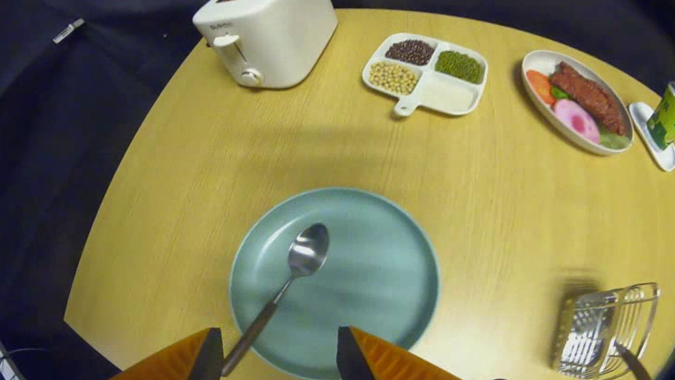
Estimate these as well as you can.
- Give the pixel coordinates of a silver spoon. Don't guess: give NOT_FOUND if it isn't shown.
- x=283, y=288
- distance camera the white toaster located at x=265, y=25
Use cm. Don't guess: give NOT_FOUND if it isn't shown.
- 30.3 cm
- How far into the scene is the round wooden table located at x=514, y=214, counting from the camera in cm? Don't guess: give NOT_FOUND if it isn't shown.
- 28.1 cm
